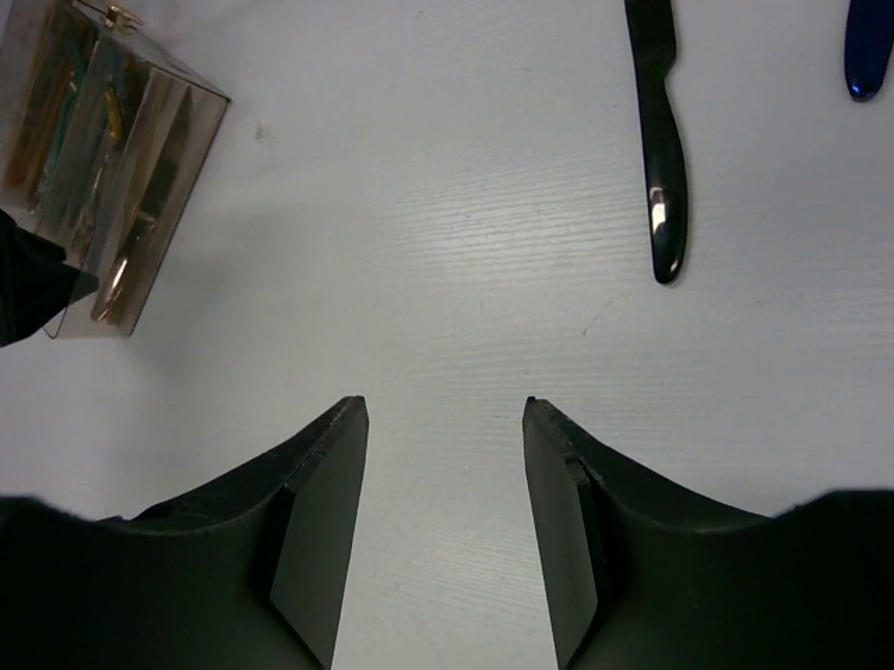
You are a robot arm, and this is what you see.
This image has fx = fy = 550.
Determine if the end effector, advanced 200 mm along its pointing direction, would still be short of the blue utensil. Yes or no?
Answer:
No
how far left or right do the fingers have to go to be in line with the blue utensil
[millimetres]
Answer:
161 mm right
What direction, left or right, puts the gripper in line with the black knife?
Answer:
Right
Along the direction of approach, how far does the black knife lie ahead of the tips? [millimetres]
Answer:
139 mm
